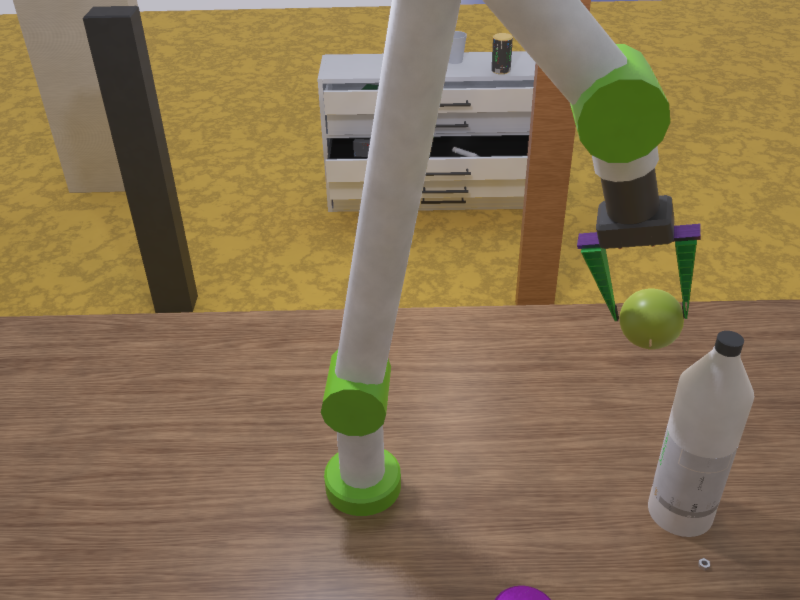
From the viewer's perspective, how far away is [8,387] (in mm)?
1364

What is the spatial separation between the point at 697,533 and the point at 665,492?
0.080m

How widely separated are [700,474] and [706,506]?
2.61 inches

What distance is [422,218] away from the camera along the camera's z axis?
9.888ft

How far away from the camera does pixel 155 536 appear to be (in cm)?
111.6

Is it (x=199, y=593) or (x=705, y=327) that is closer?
(x=199, y=593)

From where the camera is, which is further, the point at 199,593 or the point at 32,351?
the point at 32,351

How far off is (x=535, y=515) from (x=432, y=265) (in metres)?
1.685

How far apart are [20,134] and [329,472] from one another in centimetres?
313.5

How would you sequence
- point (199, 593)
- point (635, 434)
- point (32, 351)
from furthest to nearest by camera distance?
point (32, 351)
point (635, 434)
point (199, 593)

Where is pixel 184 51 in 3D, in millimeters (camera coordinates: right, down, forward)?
(-1190, -1372, 4488)

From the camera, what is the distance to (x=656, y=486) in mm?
1100

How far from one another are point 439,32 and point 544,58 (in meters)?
0.100

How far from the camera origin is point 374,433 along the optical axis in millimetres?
1080

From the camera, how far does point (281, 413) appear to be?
1.304 m

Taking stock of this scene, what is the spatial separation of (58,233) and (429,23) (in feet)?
8.423

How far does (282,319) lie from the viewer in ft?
4.924

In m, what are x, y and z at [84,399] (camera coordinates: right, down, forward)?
(-0.519, 0.164, 1.337)

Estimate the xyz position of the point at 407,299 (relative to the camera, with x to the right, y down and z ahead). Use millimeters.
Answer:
(24, -2, 2611)

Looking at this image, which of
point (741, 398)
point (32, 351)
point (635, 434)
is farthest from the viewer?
point (32, 351)

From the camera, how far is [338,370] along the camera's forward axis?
1.024 meters

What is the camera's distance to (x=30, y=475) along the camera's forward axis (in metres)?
1.208

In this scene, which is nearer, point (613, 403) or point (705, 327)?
point (613, 403)
